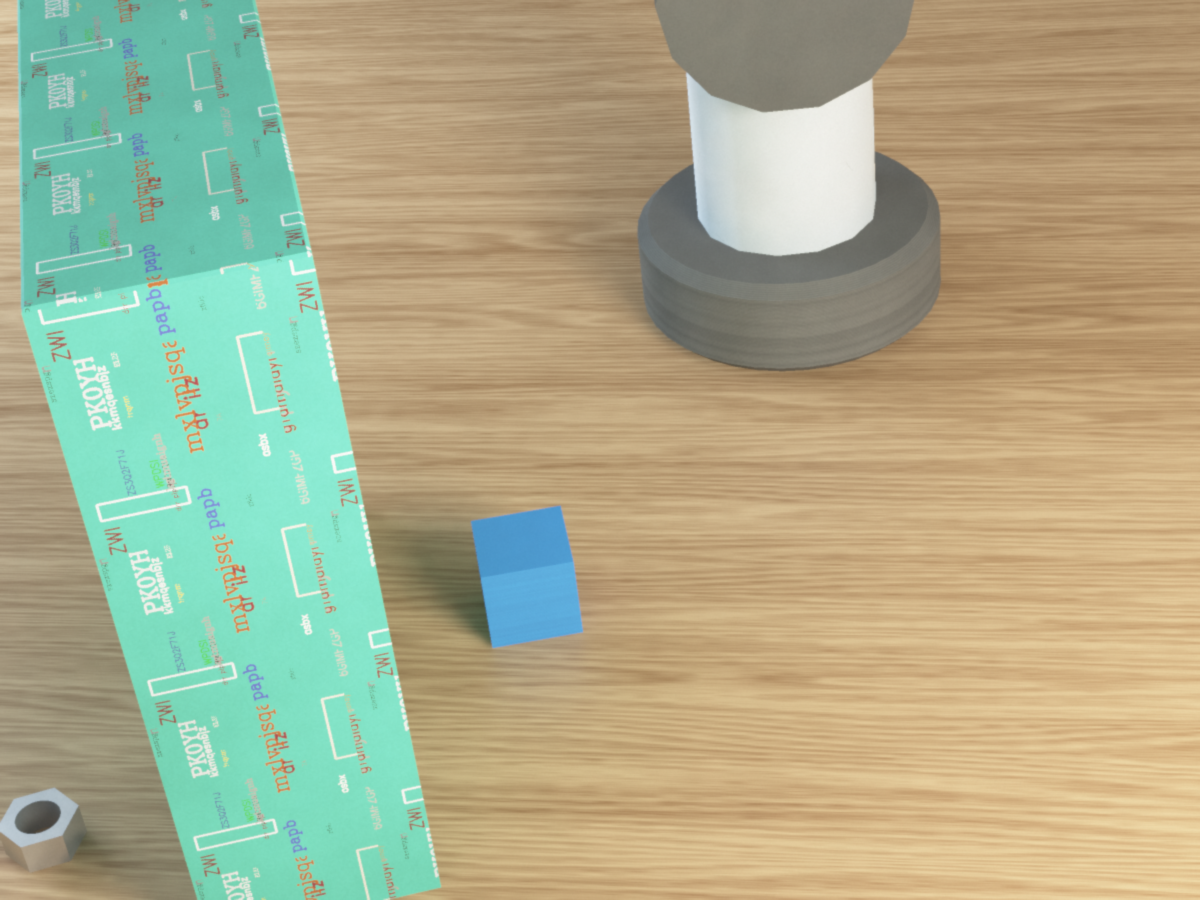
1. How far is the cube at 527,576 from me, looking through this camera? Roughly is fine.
About 641 millimetres
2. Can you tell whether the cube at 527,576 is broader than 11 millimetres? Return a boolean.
True
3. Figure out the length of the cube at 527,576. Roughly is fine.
About 38 millimetres
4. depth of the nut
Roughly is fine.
About 610 millimetres
